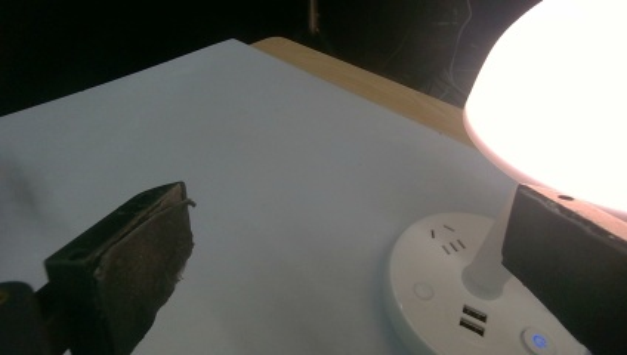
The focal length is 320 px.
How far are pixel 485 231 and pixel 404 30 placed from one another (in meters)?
1.64

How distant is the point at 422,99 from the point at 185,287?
14.59 inches

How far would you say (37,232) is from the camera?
0.874ft

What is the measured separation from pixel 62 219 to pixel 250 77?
28.7 cm

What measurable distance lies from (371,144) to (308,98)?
118 mm

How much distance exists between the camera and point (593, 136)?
93 mm

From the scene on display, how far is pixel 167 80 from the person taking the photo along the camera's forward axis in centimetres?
45.8

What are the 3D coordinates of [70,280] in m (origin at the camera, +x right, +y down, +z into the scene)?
(-0.042, 0.018, 0.055)

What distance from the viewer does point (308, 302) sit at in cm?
22.3

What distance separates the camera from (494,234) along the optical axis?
0.17 meters

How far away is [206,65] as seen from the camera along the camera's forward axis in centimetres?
49.0

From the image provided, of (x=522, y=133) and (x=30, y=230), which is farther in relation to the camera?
(x=30, y=230)

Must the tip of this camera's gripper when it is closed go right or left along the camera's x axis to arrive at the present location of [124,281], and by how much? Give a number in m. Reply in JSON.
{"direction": "left", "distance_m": 0.046}

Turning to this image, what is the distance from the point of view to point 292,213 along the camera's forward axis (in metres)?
0.28

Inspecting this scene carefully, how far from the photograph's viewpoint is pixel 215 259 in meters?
0.25

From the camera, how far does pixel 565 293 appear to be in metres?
0.07

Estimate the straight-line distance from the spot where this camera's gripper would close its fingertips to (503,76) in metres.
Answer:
0.07

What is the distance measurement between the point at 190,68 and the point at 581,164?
0.50m

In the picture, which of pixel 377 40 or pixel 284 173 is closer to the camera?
pixel 284 173

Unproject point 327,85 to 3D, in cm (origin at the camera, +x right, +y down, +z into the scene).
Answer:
(2.0, -12.6, 44.1)

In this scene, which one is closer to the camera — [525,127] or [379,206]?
[525,127]

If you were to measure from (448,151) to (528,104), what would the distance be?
242 mm

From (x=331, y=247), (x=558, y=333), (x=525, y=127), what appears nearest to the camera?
(x=525, y=127)

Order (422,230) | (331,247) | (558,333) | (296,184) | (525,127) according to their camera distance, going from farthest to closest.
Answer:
(296,184) → (331,247) → (422,230) → (558,333) → (525,127)

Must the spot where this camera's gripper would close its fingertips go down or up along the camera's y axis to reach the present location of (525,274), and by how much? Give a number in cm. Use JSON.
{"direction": "down", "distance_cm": 1.8}

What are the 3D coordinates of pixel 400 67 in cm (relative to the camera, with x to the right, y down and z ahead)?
(46.8, -59.1, 172.5)

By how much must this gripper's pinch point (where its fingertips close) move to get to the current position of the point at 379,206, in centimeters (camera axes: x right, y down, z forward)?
(5.0, 1.9, 17.3)
